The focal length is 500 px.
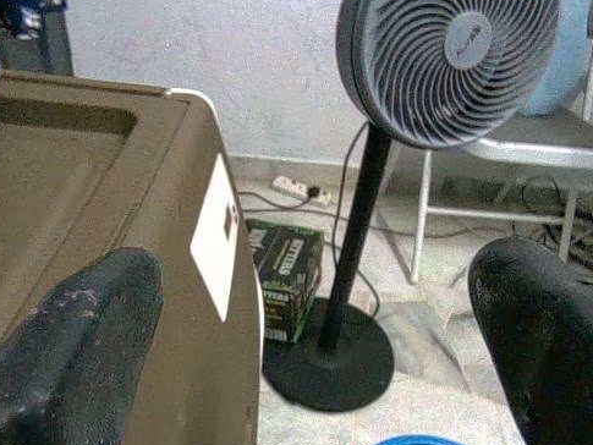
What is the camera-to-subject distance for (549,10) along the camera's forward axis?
1.921 ft

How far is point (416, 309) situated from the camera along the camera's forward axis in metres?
1.150

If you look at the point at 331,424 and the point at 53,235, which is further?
the point at 331,424

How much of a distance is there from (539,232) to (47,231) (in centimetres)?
145.8

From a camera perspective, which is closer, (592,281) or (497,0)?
(592,281)

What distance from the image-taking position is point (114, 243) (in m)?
0.187

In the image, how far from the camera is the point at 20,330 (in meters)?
0.065

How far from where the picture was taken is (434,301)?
1180 millimetres

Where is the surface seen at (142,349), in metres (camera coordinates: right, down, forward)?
(-0.028, 0.023, 0.091)

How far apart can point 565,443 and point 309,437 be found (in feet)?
2.878

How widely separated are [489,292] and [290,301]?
85.1cm

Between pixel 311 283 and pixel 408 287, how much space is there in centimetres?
29.2

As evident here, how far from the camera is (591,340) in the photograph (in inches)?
2.60

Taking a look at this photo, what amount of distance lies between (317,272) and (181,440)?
0.899 meters

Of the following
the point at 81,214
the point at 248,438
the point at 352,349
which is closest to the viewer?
the point at 81,214

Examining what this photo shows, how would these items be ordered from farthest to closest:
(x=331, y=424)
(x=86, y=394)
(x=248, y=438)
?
(x=331, y=424)
(x=248, y=438)
(x=86, y=394)

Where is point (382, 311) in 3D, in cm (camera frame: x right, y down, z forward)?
(19.4, 20.2, 113.0)

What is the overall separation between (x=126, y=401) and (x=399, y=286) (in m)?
1.158

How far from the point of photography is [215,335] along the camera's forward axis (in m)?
0.247

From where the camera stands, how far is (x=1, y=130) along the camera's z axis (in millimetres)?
269

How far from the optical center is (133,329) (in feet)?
0.274

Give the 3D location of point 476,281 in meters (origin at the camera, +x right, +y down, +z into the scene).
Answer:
(0.036, 0.012, 0.101)

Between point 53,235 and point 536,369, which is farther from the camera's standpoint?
point 53,235
